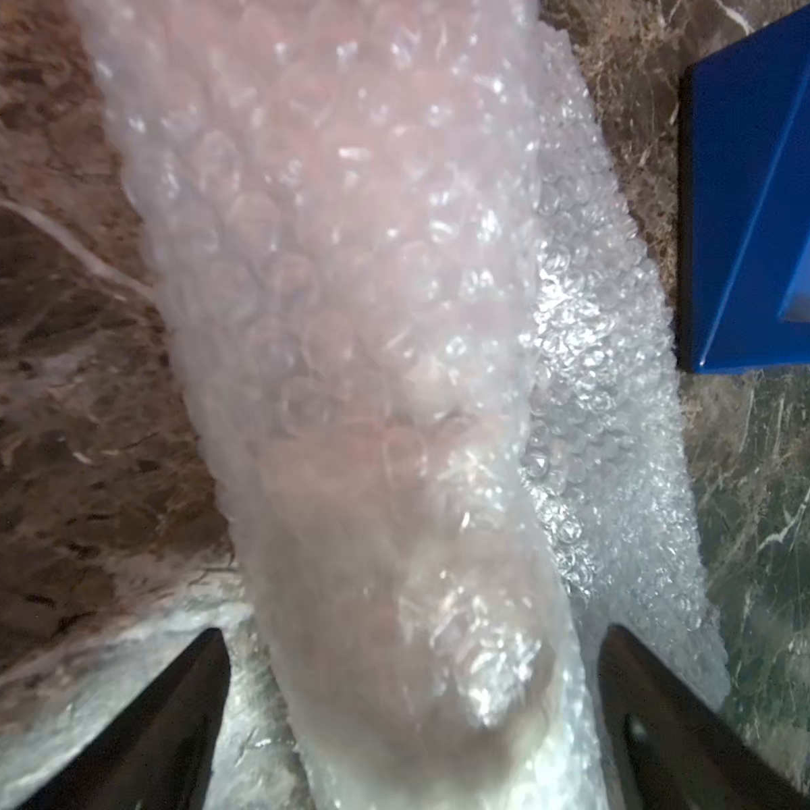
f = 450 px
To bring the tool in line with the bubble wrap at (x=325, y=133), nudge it left.
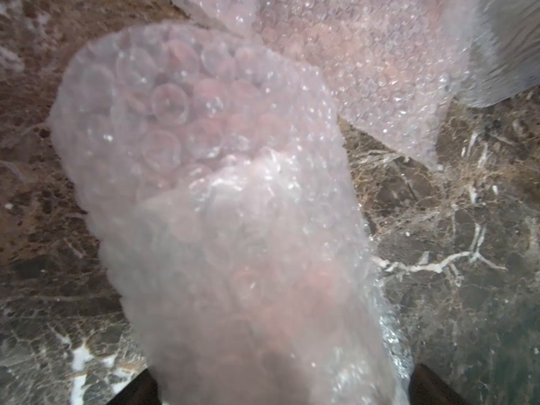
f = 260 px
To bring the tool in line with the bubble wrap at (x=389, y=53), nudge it right.
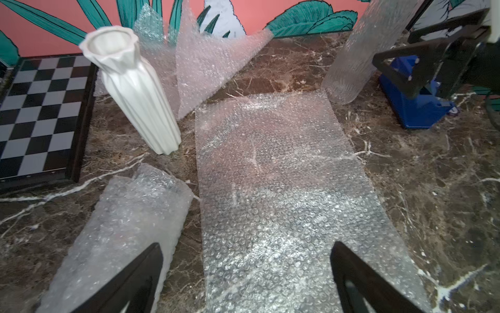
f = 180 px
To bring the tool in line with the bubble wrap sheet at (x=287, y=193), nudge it right.
